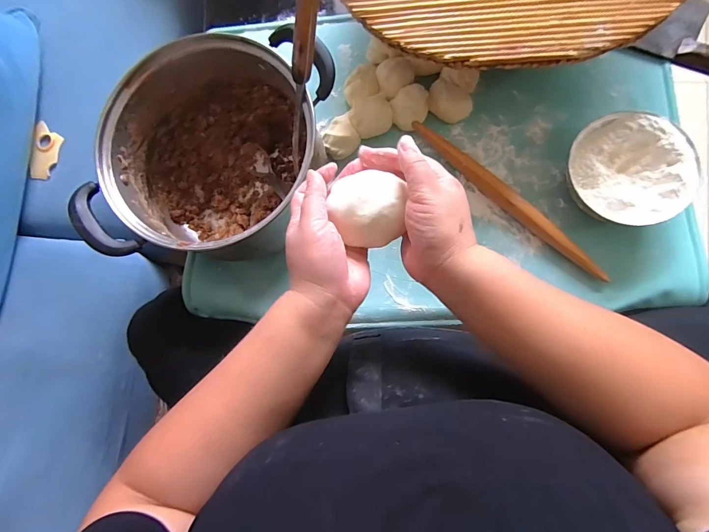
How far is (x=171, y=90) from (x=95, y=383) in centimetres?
49.2

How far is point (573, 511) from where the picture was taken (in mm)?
161

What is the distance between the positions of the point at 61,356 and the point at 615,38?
90.2 centimetres

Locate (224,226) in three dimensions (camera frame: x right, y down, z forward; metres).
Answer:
(-0.196, -0.060, 0.547)

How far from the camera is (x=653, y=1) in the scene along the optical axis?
39.2cm

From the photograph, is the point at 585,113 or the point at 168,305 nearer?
the point at 585,113

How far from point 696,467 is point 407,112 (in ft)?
1.53

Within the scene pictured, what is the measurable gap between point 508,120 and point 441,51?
0.561ft

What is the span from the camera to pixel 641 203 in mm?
454

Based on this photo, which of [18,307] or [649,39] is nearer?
[649,39]

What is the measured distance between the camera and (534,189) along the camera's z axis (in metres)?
0.51

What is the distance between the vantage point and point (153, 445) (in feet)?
0.89

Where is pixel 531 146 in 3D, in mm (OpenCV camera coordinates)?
(253, -172, 519)

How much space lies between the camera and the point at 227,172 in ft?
1.80

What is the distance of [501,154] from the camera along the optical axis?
1.704 feet

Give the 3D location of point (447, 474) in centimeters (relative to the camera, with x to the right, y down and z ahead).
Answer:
(4.7, 10.6, 18.4)

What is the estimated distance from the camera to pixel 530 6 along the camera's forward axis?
1.338ft

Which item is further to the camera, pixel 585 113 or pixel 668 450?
pixel 585 113

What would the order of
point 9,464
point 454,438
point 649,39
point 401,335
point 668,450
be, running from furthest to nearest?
point 9,464 → point 649,39 → point 401,335 → point 668,450 → point 454,438

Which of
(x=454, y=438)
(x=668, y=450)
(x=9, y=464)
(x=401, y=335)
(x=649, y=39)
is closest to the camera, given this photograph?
(x=454, y=438)

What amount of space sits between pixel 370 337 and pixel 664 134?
1.435 feet

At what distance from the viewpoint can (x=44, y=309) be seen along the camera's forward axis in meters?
0.63

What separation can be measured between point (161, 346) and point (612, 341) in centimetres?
58.6
